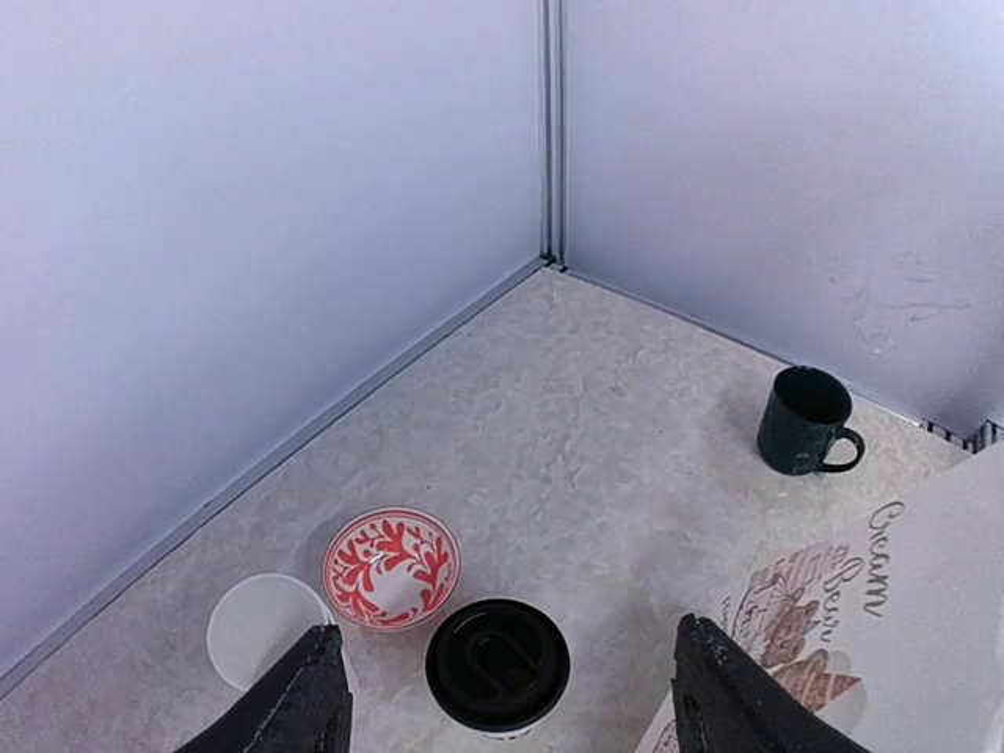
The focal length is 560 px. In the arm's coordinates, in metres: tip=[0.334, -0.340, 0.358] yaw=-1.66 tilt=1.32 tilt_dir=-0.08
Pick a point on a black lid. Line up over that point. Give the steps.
Black lid: pixel (496, 659)
Spot straight below the gripper: below the picture
Offset right in the picture ≈ -0.017 m
Offset up in the picture ≈ 0.084 m
Picture right, in the arm's axes = (cos(yaw), sin(yaw)) = (cos(-1.66), sin(-1.66)) = (-0.089, -0.996)
Picture up, in the arm's axes = (-sin(yaw), cos(yaw)) = (0.996, -0.089)
Move = offset right × picture right + offset up × picture up = -0.017 × (-0.089, -0.996) + 0.084 × (0.996, -0.089) = (0.085, 0.009) m
Goal = tip + move = (0.334, -0.340) + (0.085, 0.009) = (0.419, -0.331) m
Length of the move = √(0.085² + 0.009²) = 0.085 m
Already lined up (within 0.02 m)? 0.085 ≥ 0.02, so no
